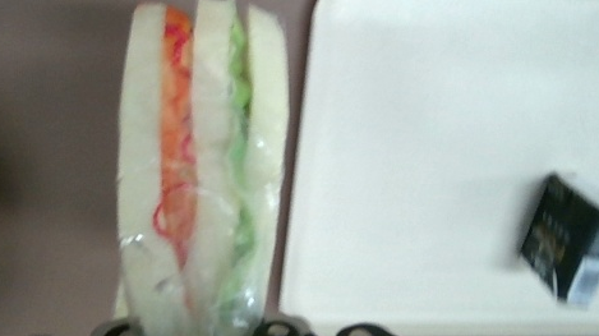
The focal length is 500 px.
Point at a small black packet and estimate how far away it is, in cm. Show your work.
Pixel: (572, 238)
Endpoints: (546, 287), (591, 190)
Size in the image = sqrt((591 - 546)**2 + (287 - 190)**2) = 107 px
True size ~ 7.3 cm
Distance = focal length * true size / size in the image = 500 * 7.3 / 107 = 34.1 cm
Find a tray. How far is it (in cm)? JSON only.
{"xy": [423, 147], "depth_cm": 33.9}
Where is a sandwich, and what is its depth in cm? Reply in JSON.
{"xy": [197, 188], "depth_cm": 13.4}
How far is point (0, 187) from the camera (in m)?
0.317
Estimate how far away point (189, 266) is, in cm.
12.4
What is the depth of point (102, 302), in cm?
35.5
